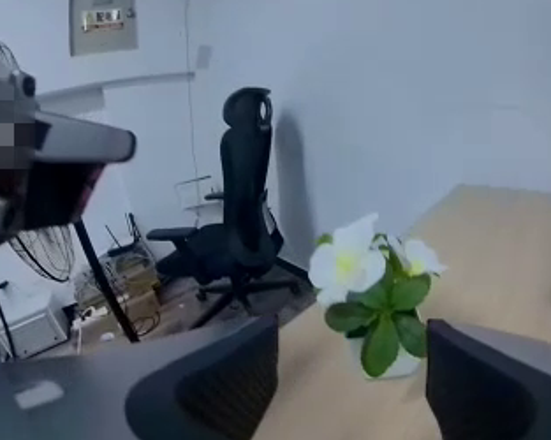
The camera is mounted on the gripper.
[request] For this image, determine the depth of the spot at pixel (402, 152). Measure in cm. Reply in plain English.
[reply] Along the camera's viewing axis, the spot at pixel (402, 152) is 80.8 centimeters out.
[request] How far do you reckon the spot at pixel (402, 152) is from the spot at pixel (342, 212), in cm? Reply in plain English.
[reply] The actual distance between the spot at pixel (402, 152) and the spot at pixel (342, 212) is close to 41.9 centimeters.
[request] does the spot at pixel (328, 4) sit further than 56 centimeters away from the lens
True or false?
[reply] true
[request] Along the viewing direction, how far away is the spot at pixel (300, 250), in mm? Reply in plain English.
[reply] The camera is separated from the spot at pixel (300, 250) by 1570 millimeters.
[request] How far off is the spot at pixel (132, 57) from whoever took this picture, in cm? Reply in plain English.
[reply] The spot at pixel (132, 57) appears at a camera distance of 161.3 centimeters.
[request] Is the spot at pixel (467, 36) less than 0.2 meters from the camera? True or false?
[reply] false
